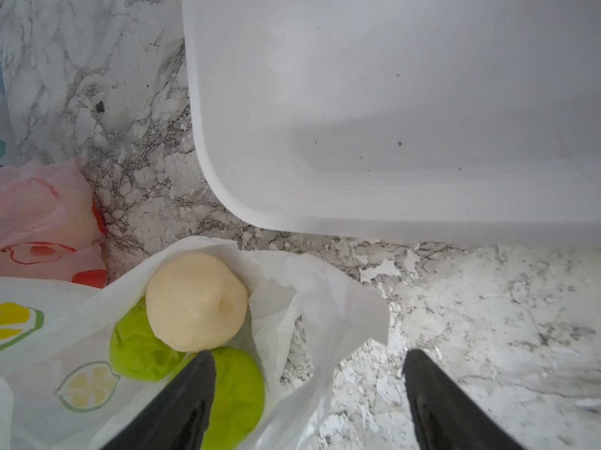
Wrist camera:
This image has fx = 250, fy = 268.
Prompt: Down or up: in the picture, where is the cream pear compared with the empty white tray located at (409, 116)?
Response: down

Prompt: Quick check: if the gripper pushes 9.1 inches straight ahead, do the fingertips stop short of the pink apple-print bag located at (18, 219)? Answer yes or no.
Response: no

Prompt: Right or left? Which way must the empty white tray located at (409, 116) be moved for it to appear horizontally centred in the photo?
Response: left

